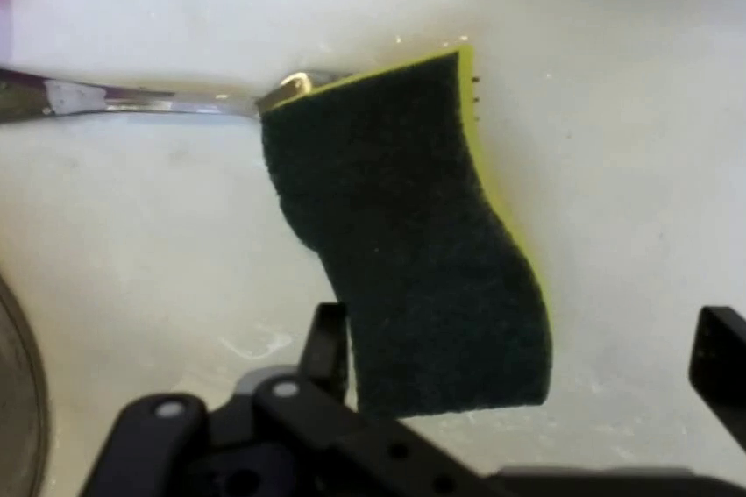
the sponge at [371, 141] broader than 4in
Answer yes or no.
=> No
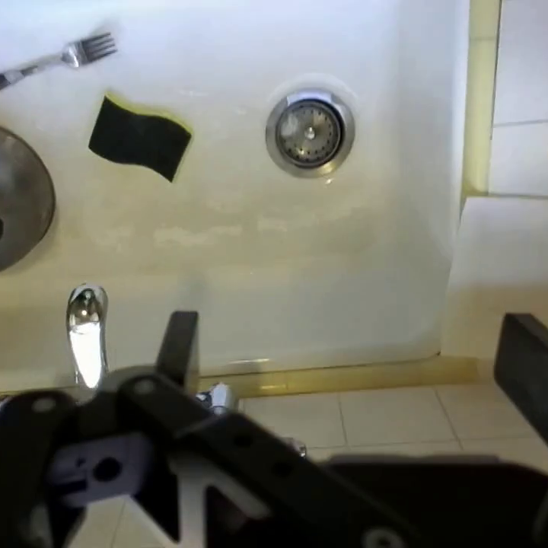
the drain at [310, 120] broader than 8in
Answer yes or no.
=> No
